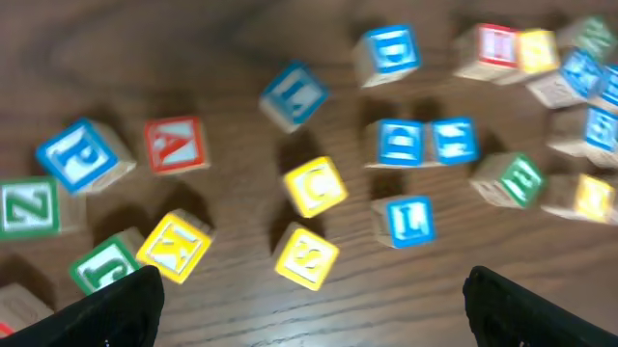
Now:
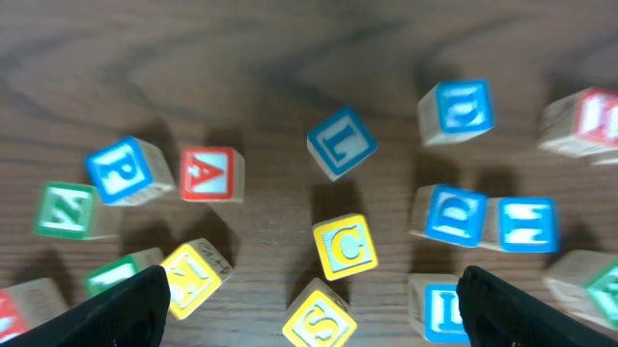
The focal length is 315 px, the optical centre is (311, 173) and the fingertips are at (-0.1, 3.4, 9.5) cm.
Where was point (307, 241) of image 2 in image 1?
[277, 192]
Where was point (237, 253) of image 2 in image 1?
[215, 217]
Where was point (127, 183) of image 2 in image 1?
[91, 167]
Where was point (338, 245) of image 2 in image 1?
[310, 186]
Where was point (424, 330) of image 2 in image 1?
[391, 240]
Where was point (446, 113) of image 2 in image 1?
[380, 55]
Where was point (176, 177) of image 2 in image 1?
[136, 155]
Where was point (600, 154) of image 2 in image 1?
[500, 76]
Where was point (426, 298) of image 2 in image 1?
[388, 215]
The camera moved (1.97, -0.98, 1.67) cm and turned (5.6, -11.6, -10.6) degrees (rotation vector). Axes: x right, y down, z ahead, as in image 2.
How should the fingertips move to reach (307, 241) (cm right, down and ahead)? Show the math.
In image 1: (277, 192)
Lens distortion: small
Without the rotation = (277, 192) rotated by (-5.6, 11.6, 10.6) degrees = (335, 222)
Disparity in x = 335 - 307 = 28 px
Pixels from centre = 335 - 311 = 24 px
Depth = (focal length · move right - pixels from centre · move ahead) / disparity = (315 · 1.97 - 24 · 1.67) / 28 = (620.55 - 40.08) / 28 = 580.47 / 28 = 20.7 cm
Right of the camera = (x - centre x) · depth / focal length = (307 - 311) · 20.7 / 315 = -0.3 cm
Down from the camera = (y - centre y) · depth / focal length = (241 - 173) · 20.7 / 315 = 4.5 cm
From the fingertips = (right, down, depth) - fingertips = (-0.3, 4.5, 20.7) - (-0.1, 3.4, 9.5) = (-0.2, 1.1, 11.2) cm
If I closed now, would that point be between the fingertips? no
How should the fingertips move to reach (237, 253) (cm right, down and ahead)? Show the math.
In image 1: (215, 217)
Lens distortion: small
Without the rotation = (215, 217) rotated by (-5.6, 11.6, 10.6) degrees = (271, 234)
Disparity in x = 271 - 237 = 34 px
Pixels from centre = 271 - 311 = -40 px
Depth = (focal length · move right - pixels from centre · move ahead) / disparity = (315 · 1.97 - (-40) · 1.67) / 34 = (620.55 - (-66.8)) / 34 = 687.35 / 34 = 20.2 cm
Right of the camera = (x - centre x) · depth / focal length = (237 - 311) · 20.2 / 315 = -4.7 cm
Down from the camera = (y - centre y) · depth / focal length = (253 - 173) · 20.2 / 315 = 5.1 cm
From the fingertips = (right, down, depth) - fingertips = (-4.7, 5.1, 20.2) - (-0.1, 3.4, 9.5) = (-4.6, 1.7, 10.7) cm
If I closed now, would that point be between the fingertips? no
